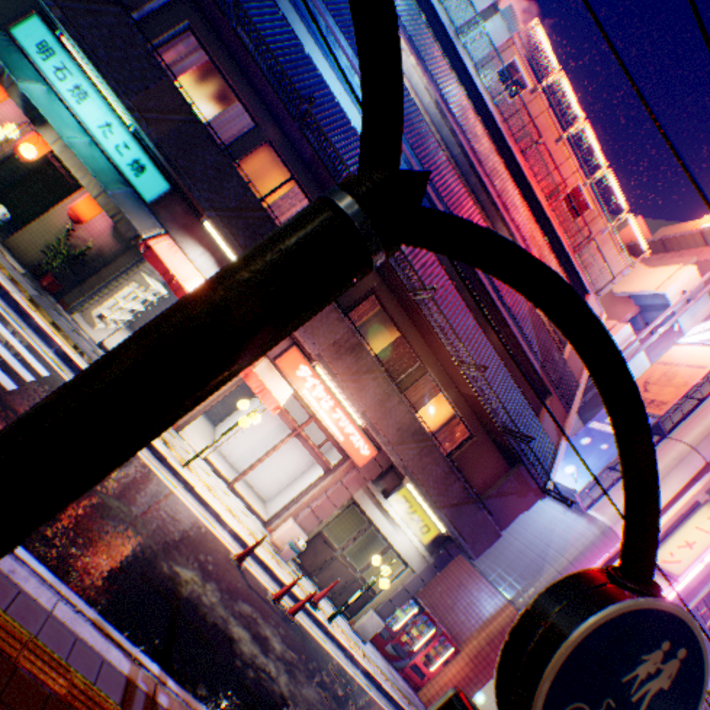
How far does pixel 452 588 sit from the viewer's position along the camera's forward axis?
18175 mm

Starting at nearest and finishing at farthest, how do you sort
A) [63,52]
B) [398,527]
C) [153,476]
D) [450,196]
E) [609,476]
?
[153,476] < [63,52] < [398,527] < [450,196] < [609,476]

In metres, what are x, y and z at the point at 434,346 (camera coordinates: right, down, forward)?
(2.39, -0.22, 13.87)

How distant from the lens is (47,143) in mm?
11219

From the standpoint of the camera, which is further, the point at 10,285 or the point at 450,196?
the point at 450,196

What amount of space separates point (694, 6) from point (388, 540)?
1330 centimetres

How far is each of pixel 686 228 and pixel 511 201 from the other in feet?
74.3

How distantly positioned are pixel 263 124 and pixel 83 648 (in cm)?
1220

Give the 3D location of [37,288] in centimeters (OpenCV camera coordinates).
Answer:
(-752, -155, 1121)

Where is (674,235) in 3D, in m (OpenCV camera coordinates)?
(18.91, -6.95, 27.86)

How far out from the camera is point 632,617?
3.56 feet

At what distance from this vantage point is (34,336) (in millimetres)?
9463

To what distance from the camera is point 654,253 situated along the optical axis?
2965cm

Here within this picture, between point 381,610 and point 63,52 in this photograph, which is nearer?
point 63,52

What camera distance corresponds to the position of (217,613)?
7.51 metres

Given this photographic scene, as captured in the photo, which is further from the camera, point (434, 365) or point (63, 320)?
point (434, 365)

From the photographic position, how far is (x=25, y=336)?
9117 mm

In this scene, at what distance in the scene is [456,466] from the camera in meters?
13.4

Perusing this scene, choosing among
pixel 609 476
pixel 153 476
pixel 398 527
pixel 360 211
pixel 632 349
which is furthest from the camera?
pixel 632 349

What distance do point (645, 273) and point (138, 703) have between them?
27.9 m

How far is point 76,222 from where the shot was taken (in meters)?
11.5

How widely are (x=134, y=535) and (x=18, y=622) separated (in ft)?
11.0

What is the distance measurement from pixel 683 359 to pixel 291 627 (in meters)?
19.5
